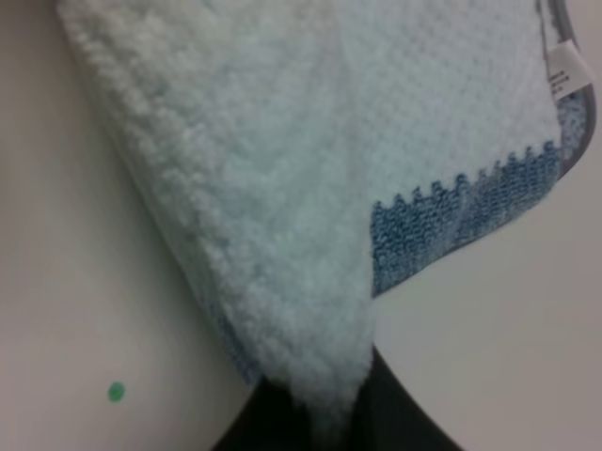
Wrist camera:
Q1. Estimate the camera's range to the white label @ (565, 69). [cm] Format: JSON
A1. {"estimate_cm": 25.5}

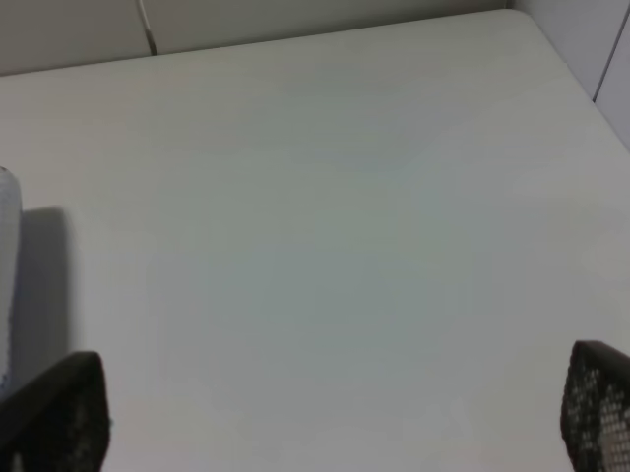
Q2. Estimate the camera's range to pixel (469, 232). [cm] Format: JSON
A2. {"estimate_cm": 48.3}

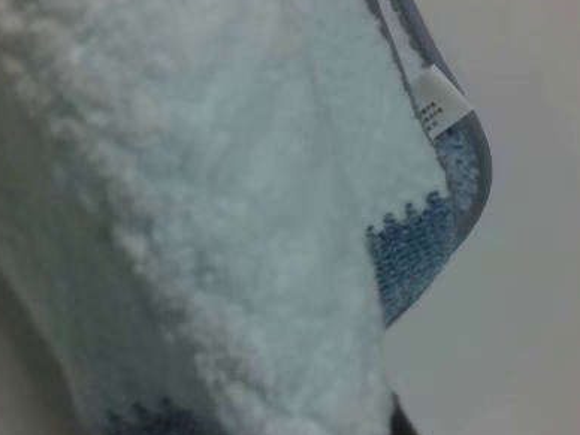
Q3. Estimate the camera's range to the small white label @ (440, 99). [cm] Format: JSON
A3. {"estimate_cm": 30.5}

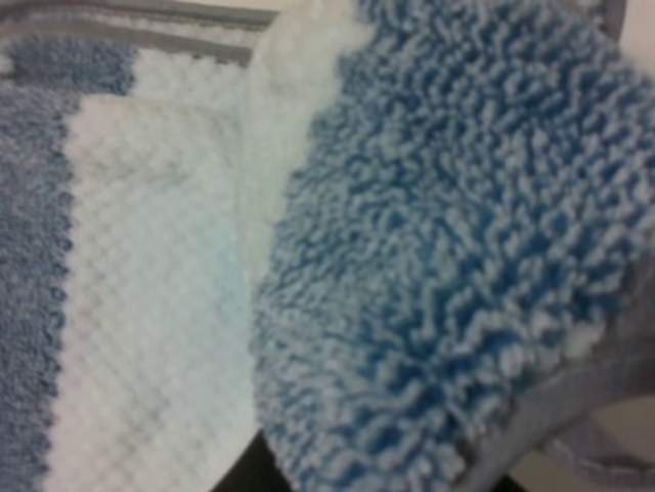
Q4. Estimate the camera's range to pixel (199, 149). [cm] Format: JSON
A4. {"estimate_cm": 21.5}

